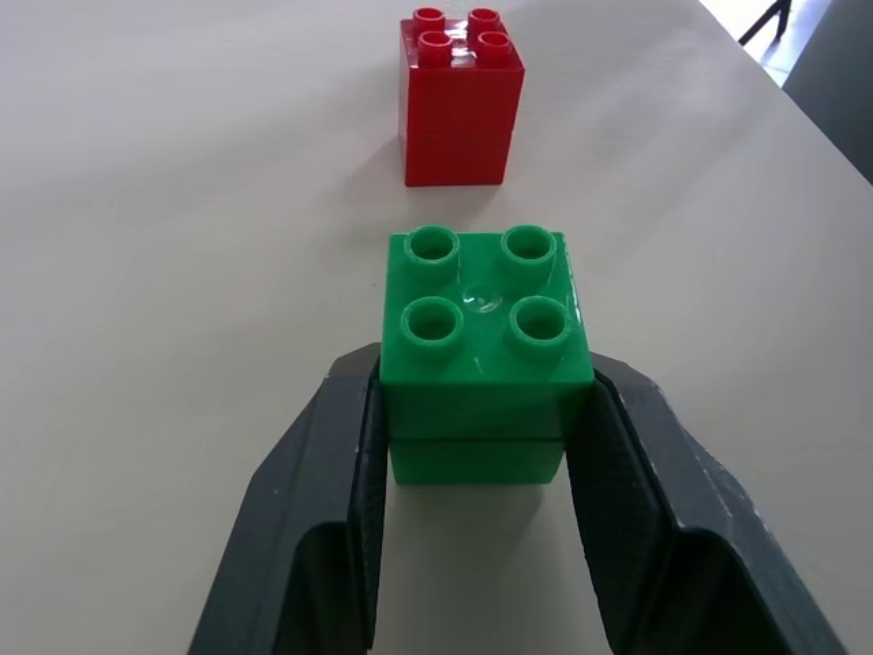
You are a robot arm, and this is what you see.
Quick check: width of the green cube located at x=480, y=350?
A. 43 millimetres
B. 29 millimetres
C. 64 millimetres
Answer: B
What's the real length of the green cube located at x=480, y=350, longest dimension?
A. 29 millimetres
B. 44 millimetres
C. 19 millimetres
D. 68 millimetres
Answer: B
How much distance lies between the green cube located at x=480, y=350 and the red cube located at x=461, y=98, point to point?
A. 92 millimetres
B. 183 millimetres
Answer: A
